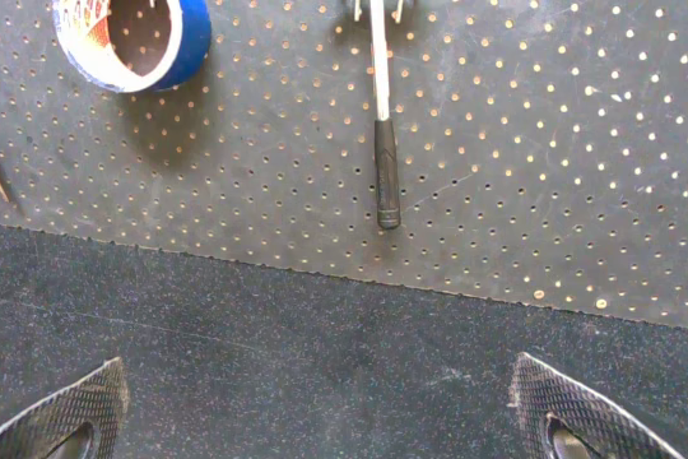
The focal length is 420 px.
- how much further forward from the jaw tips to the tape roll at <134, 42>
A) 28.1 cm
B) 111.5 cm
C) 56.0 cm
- A) 28.1 cm
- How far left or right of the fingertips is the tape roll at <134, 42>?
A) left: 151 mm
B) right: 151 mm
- A) left: 151 mm
